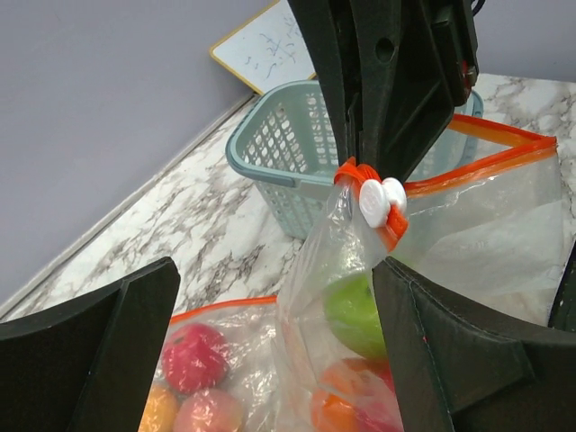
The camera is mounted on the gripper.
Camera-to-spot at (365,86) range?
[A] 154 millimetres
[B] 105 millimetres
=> [A] 154 millimetres
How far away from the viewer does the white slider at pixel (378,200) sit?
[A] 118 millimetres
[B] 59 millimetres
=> [A] 118 millimetres
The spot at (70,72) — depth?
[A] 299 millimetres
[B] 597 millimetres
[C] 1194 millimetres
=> [B] 597 millimetres
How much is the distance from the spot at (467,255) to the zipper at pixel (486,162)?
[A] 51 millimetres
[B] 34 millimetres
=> [A] 51 millimetres
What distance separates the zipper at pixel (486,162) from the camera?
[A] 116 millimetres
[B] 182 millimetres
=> [B] 182 millimetres
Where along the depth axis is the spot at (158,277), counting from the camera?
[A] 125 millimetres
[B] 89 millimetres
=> [A] 125 millimetres
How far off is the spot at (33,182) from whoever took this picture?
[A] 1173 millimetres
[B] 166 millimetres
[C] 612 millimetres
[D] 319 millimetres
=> [C] 612 millimetres
